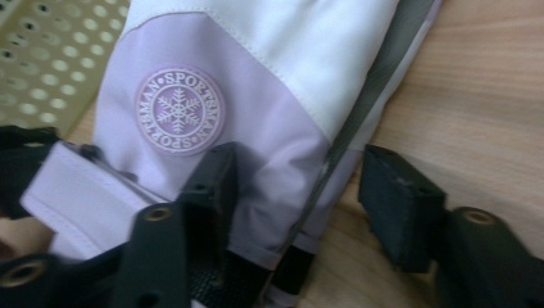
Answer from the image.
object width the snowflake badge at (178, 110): 0.032 meters
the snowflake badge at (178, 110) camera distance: 0.100 meters
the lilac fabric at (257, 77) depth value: 0.099 meters
